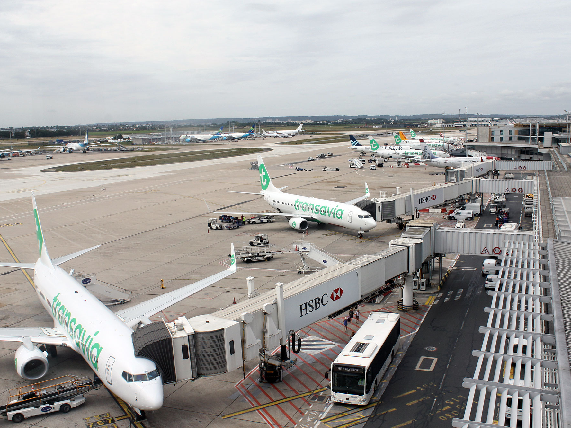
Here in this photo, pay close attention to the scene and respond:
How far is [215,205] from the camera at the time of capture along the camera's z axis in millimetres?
79231

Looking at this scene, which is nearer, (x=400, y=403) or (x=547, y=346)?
(x=547, y=346)

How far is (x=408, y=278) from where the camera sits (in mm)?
34649

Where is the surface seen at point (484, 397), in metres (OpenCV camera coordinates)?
(5.78, 5.35, 13.47)

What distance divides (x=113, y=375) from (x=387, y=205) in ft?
127

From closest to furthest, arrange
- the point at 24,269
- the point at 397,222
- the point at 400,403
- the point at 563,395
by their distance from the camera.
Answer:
the point at 563,395
the point at 400,403
the point at 24,269
the point at 397,222

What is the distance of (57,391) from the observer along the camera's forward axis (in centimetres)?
2398

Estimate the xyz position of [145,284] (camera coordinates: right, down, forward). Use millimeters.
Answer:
(-12498, 6288, 41892)

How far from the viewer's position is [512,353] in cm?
1651

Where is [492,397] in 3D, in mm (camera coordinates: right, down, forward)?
(6338, 5620, 14174)

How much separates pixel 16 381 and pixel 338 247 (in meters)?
32.9

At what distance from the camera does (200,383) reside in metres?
26.3

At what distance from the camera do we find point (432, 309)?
35455mm

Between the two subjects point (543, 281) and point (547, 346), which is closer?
point (547, 346)

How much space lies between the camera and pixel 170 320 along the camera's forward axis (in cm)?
3422

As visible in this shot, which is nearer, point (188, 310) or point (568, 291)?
point (568, 291)

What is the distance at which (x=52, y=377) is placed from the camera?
88.0ft

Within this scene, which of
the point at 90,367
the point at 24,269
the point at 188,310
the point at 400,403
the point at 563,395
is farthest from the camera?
the point at 24,269

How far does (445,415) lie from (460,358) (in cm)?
623

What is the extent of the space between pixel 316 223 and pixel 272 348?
129 feet

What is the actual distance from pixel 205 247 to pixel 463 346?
106 feet

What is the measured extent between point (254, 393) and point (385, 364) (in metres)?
7.42

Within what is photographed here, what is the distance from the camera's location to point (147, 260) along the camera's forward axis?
4934 cm
